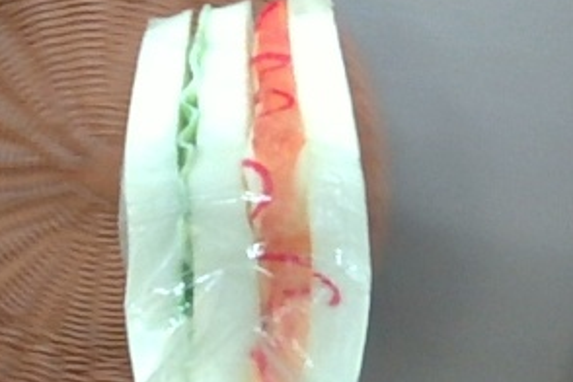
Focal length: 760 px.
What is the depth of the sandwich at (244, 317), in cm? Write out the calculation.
Actual size ≈ 4.5 cm
Endpoints: (127, 325), (370, 309)
Size in pixels = sqrt((370 - 127)^2 + (325 - 309)^2) = 244 px
Depth = focal length * actual size / size in pixels = 760 * 4.5 / 244 = 14.0 cm
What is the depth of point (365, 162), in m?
0.367
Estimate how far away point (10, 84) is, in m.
0.423
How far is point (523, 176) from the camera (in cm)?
42.4
